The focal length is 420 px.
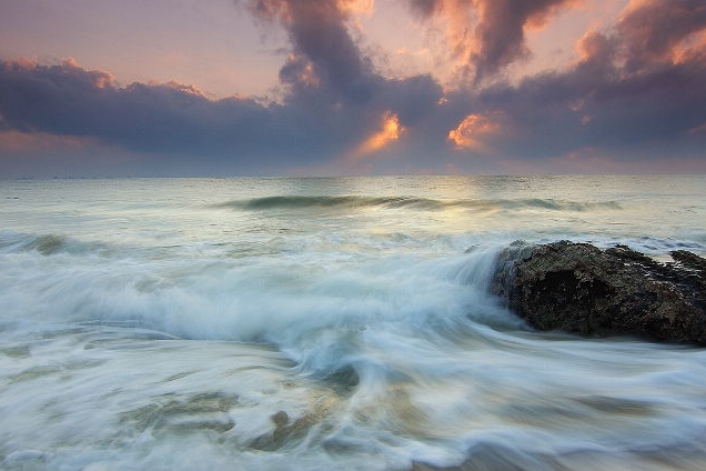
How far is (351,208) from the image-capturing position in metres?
22.6

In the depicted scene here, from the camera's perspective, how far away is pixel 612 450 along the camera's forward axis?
91.0 inches

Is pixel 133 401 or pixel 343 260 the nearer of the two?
pixel 133 401

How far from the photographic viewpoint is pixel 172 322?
5128 millimetres

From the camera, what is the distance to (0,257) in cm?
881

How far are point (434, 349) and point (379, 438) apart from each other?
1961mm

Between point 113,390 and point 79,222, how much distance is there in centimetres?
1543

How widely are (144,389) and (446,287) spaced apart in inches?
155

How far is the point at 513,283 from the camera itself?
4.99 metres

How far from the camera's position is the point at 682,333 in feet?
13.0

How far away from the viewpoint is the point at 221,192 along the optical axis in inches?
1786

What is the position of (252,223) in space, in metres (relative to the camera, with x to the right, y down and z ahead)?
(-3.81, -0.37, 16.38)

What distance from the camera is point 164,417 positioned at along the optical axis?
2.71 meters

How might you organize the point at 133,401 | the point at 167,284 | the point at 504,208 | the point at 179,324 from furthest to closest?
the point at 504,208
the point at 167,284
the point at 179,324
the point at 133,401

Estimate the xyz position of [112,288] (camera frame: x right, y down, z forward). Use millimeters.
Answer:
(-3363, 767, 6016)

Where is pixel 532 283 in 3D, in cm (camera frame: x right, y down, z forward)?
(205, 57, 477)

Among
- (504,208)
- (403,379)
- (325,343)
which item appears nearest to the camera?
(403,379)

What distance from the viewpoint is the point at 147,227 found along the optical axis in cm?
1455

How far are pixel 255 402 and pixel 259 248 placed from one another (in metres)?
7.26

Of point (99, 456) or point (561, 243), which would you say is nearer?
point (99, 456)

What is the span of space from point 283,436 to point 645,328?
12.2 ft

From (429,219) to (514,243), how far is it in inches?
456

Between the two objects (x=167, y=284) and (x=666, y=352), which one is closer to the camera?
(x=666, y=352)
